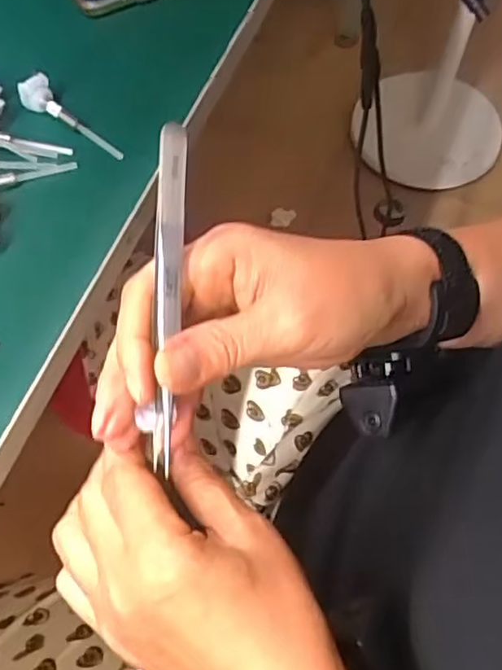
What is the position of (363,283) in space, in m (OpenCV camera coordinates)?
(0.046, -0.021, 0.266)

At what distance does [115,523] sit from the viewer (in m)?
0.247

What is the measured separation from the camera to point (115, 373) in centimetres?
25.3

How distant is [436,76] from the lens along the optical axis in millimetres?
1224

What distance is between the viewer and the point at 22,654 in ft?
1.504

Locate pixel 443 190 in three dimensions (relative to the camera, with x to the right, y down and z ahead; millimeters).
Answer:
(360, -268, 1216)

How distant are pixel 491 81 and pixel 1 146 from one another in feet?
3.768

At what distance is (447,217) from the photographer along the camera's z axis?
1.240 meters

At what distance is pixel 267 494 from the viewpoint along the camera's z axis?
47.1cm

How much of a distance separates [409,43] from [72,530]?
5.560 feet

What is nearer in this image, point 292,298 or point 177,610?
point 177,610

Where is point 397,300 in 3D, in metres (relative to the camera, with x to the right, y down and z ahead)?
(0.063, -0.015, 0.277)

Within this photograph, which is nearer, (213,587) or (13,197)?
(213,587)

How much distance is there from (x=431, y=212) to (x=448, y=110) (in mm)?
209

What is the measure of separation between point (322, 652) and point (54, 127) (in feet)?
0.967

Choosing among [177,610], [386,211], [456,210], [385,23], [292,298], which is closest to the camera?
[177,610]

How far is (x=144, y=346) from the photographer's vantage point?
0.805 ft

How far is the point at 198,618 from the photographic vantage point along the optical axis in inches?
8.83

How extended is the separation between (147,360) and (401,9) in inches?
62.86

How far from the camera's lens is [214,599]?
8.85 inches

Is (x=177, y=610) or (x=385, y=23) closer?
(x=177, y=610)

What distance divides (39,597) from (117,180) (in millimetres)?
341

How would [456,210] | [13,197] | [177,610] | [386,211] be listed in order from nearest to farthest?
[177,610]
[13,197]
[386,211]
[456,210]
